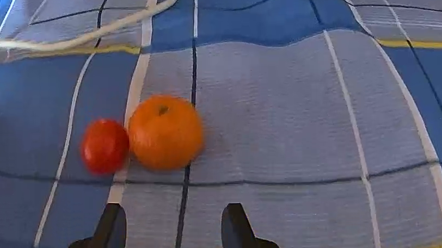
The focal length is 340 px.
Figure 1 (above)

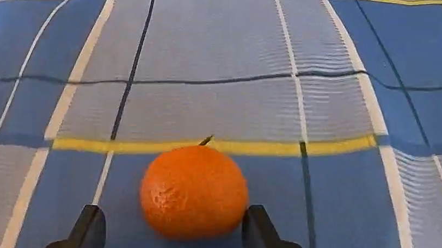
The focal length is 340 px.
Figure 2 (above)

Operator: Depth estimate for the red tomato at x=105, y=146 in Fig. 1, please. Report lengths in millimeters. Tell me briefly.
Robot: Depth: 170 millimeters.
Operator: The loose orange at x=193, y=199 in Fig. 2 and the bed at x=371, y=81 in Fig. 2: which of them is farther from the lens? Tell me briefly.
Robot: The bed is further away.
